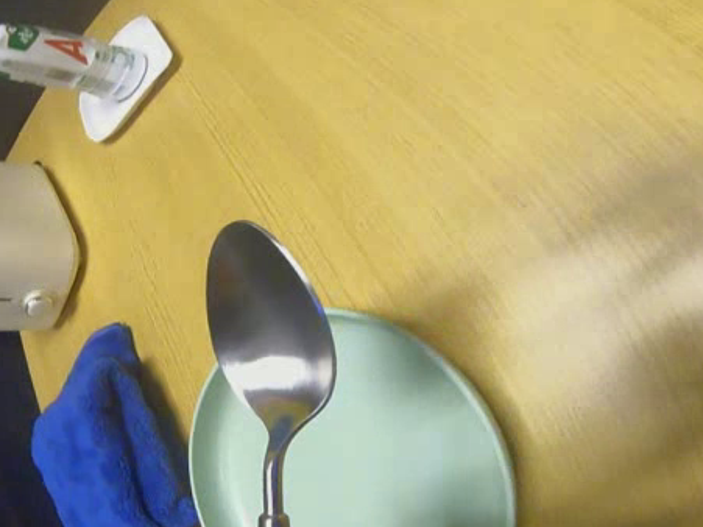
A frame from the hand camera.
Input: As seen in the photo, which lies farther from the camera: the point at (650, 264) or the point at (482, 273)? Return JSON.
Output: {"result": "point at (482, 273)"}
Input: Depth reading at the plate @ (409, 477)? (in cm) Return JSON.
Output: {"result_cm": 21.7}
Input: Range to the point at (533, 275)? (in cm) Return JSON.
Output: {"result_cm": 20.8}
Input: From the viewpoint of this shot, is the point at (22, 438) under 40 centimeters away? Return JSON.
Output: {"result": false}
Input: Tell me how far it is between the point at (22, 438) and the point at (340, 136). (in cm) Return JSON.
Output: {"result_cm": 86.5}
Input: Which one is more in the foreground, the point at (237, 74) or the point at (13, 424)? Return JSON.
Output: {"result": "point at (237, 74)"}
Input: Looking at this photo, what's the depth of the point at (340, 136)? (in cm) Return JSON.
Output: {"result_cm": 28.5}
